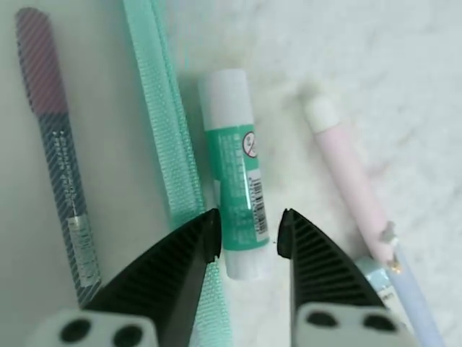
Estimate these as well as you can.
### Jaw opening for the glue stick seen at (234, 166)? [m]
0.021

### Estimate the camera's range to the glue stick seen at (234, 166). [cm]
13.8

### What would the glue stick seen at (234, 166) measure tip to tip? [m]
0.090

